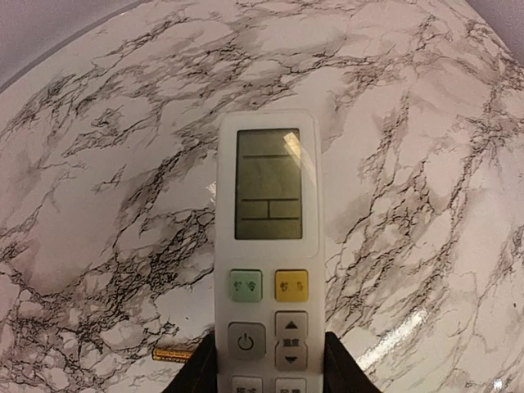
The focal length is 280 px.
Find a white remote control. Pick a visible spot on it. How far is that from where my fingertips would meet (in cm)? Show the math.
Where the fingertips would meet: pixel (270, 345), depth ≈ 9.3 cm
White remote control: pixel (270, 317), depth ≈ 7.9 cm
Forward = object depth - fingertip depth = 7.9 - 9.3 = -1.4 cm
Right of the fingertips ≈ 0.0 cm
Down from the fingertips ≈ -1.8 cm
Distance = sqrt(forward^2 + right^2 + down^2) = sqrt((-1.4)^2 + 0.0^2 + (-1.8)^2) = 2.3 cm
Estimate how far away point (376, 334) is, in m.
0.201
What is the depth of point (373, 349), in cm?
19.8
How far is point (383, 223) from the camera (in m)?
0.224
